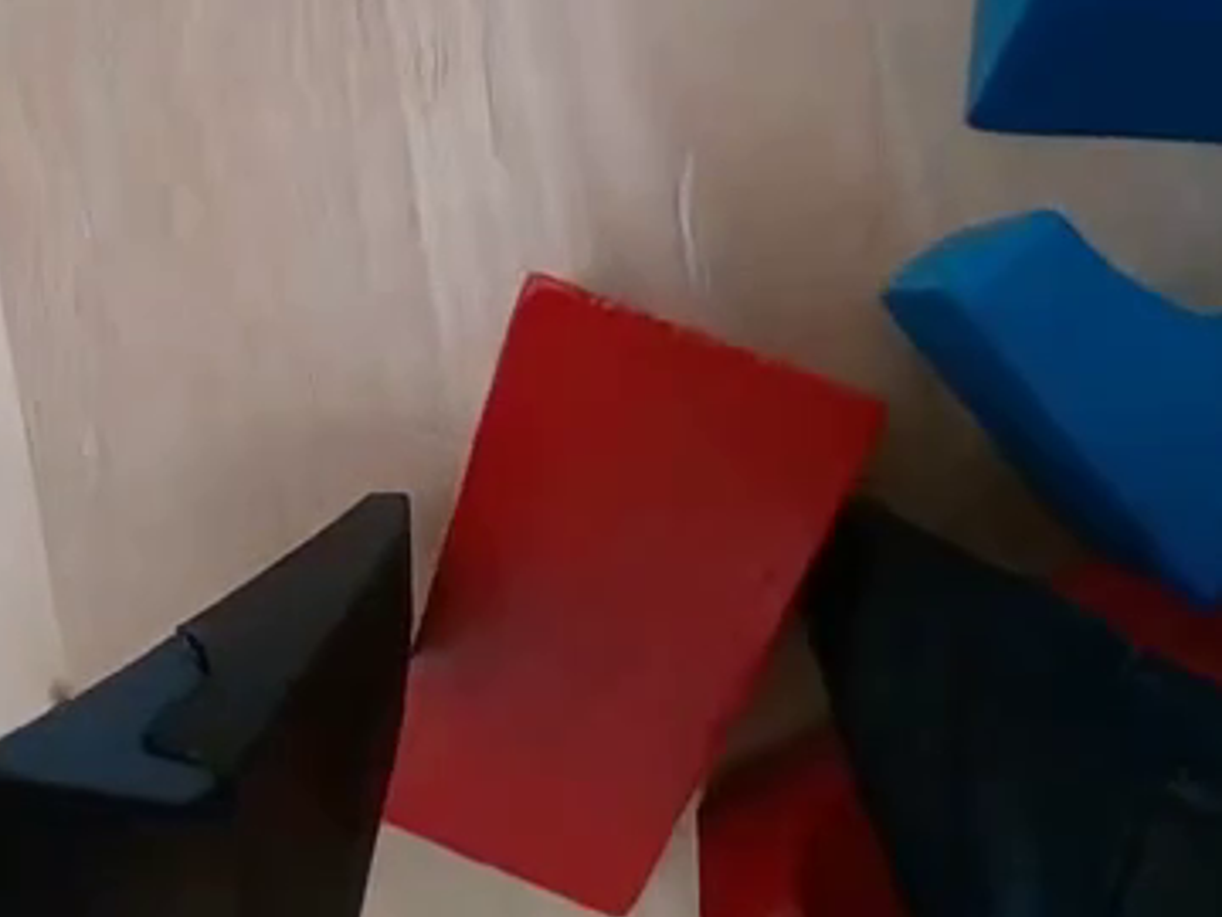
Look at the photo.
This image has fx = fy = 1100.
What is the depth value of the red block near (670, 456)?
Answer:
3.7 inches
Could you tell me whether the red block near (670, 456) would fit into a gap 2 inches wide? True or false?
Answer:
True
